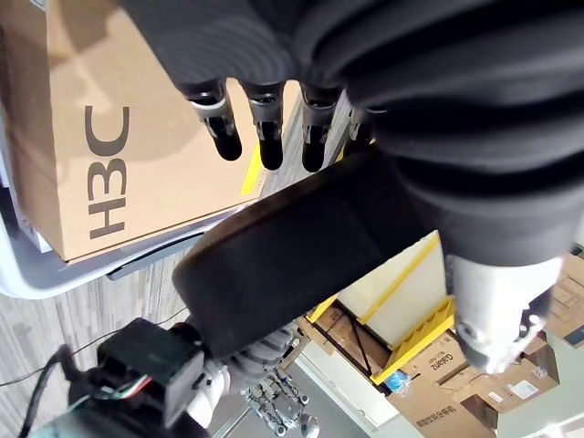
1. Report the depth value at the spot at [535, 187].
About 8 cm
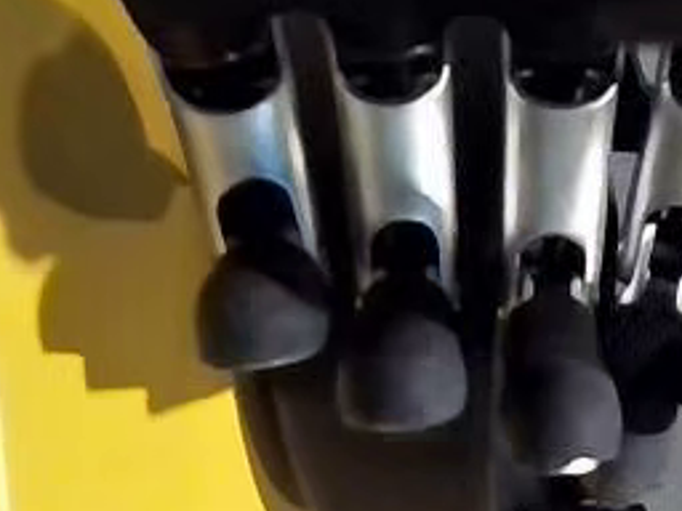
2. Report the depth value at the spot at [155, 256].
About 12 cm
